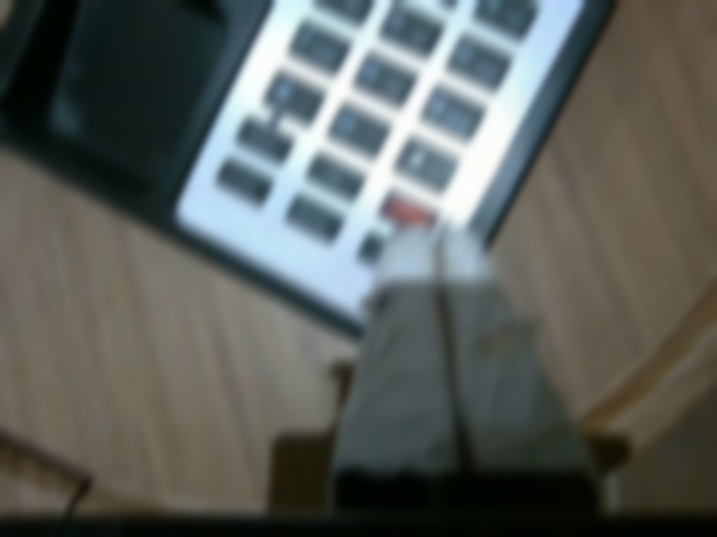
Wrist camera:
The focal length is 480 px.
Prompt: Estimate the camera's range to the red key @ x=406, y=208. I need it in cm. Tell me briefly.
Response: Around 13.0 centimeters.

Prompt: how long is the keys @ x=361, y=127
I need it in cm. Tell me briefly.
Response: About 1.5 centimeters.

